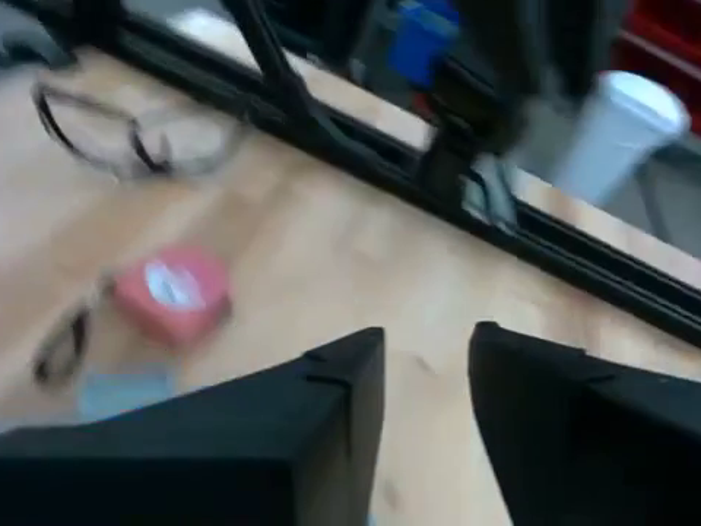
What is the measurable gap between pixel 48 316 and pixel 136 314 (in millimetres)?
44

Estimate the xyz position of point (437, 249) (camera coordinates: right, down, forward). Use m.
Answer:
(0.081, -0.013, 0.431)

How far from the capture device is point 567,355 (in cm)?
7.6

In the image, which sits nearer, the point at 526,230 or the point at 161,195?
the point at 161,195

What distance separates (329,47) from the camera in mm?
1916

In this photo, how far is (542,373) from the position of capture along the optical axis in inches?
2.84

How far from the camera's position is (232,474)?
40 mm

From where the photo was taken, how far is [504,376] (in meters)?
0.085

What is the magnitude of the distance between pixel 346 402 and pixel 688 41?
3245mm

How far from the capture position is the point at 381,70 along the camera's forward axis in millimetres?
2190

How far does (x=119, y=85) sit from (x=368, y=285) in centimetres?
29.9

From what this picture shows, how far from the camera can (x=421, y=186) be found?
0.460 metres

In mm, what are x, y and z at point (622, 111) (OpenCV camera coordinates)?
(1058, -587, 1760)

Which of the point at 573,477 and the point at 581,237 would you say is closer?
the point at 573,477

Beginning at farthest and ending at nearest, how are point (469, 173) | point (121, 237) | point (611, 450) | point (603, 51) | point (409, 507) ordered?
point (469, 173) → point (121, 237) → point (409, 507) → point (603, 51) → point (611, 450)

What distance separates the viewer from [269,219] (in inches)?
15.17

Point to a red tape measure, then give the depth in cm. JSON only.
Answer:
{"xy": [173, 292], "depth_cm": 29.2}

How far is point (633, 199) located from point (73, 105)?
2.739 metres
